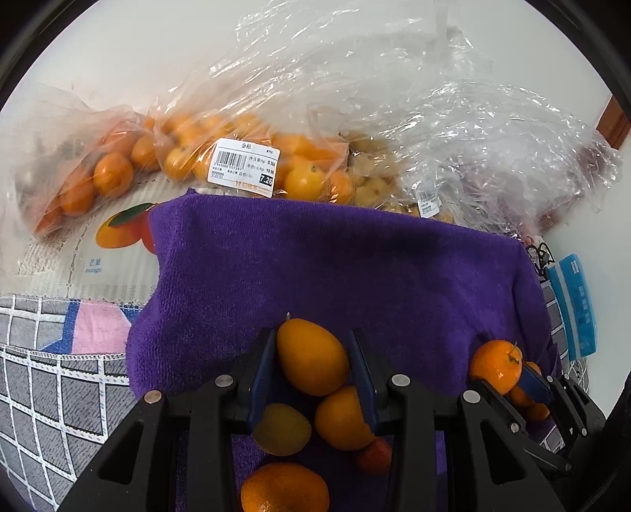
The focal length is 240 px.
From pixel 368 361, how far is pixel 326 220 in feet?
0.291

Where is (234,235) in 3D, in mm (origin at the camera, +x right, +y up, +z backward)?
(-43, 21, -129)

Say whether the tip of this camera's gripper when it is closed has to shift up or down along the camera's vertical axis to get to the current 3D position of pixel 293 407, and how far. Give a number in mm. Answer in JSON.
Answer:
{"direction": "down", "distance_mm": 34}

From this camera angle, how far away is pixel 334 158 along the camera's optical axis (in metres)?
0.176

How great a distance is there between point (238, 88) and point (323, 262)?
14.3cm

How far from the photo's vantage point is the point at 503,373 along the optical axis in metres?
0.116

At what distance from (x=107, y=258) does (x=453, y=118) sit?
29.1cm

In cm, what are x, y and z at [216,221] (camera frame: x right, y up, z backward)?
(-5.2, 2.9, -12.5)

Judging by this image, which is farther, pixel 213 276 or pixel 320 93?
pixel 320 93

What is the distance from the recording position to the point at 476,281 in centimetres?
19.4

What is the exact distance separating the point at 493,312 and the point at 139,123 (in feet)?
1.274

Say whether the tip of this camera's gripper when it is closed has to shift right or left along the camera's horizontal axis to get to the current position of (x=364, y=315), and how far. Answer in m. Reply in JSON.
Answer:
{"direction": "right", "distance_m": 0.035}

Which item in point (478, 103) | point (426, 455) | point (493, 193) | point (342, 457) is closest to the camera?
point (426, 455)

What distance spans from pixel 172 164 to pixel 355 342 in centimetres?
19.0

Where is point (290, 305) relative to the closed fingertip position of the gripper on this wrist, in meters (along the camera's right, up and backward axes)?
(-0.012, 0.016, -0.011)

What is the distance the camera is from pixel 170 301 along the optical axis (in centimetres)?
9.8

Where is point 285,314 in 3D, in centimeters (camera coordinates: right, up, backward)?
(-1.4, -2.4, -13.8)

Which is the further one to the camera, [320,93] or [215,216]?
[320,93]

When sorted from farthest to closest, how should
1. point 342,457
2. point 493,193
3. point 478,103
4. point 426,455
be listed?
point 493,193 > point 478,103 > point 342,457 > point 426,455

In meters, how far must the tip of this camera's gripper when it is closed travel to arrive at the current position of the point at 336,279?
0.044

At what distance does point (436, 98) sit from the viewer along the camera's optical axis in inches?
5.68

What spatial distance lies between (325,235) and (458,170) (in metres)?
0.132

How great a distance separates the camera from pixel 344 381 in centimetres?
10.6

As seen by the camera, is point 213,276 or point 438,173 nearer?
point 213,276

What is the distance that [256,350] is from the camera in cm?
9.7

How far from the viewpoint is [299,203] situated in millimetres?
140

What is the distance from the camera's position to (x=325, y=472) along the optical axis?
0.322 ft
